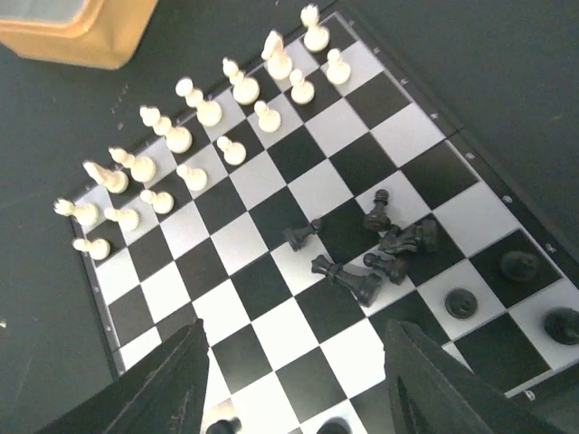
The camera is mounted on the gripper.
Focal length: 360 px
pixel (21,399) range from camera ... 0.276 m.
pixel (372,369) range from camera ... 0.190 m.
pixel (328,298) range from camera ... 0.207 m.
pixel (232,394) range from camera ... 0.210 m.
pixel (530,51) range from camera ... 0.222 m.
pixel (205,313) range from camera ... 0.229 m.
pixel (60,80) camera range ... 0.364 m.
